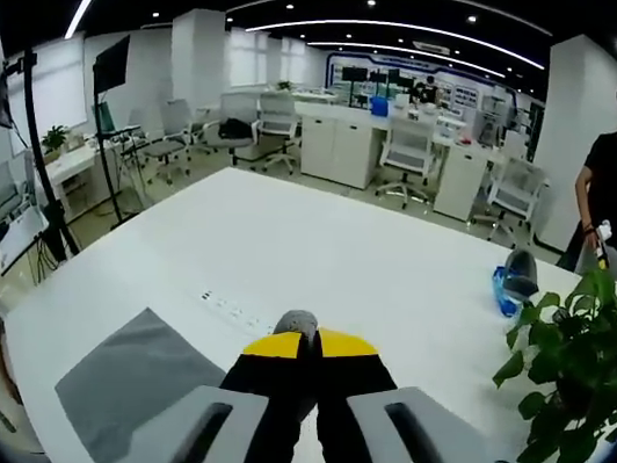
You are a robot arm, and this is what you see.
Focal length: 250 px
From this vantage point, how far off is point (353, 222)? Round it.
Around 77 cm
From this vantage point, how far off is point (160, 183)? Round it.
Around 265 cm
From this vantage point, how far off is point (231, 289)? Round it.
Around 52 cm
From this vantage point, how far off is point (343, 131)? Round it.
Around 248 cm
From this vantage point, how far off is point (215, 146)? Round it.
Around 242 cm
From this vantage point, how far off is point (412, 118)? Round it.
Around 223 cm
